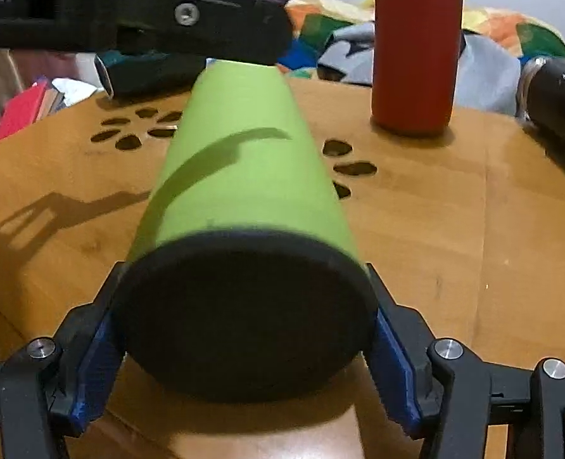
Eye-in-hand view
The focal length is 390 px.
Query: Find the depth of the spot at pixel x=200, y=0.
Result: The depth is 7.6 cm.
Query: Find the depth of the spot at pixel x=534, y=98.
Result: The depth is 24.7 cm.
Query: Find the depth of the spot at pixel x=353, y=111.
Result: The depth is 29.2 cm.
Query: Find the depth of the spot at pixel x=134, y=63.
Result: The depth is 29.0 cm.
